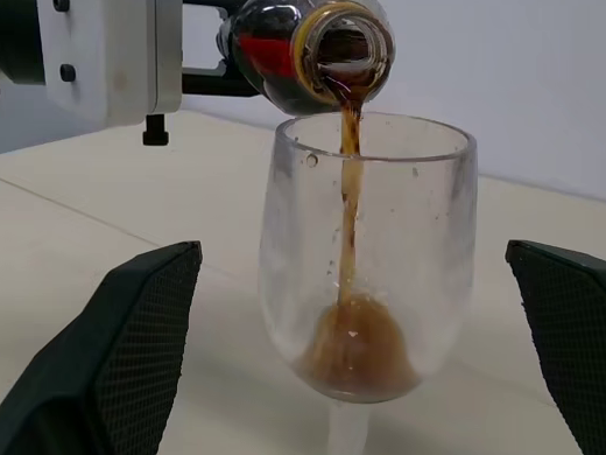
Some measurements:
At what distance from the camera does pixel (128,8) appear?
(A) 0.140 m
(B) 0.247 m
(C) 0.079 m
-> (A) 0.140 m
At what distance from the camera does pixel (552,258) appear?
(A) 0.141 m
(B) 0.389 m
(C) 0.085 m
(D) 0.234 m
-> (C) 0.085 m
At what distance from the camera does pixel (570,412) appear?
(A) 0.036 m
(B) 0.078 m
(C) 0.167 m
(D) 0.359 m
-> (B) 0.078 m
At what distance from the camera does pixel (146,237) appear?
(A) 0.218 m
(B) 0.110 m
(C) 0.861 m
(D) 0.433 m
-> (D) 0.433 m
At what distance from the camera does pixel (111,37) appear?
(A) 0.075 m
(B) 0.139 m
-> (B) 0.139 m
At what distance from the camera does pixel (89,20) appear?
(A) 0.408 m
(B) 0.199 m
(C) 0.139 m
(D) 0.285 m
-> (C) 0.139 m
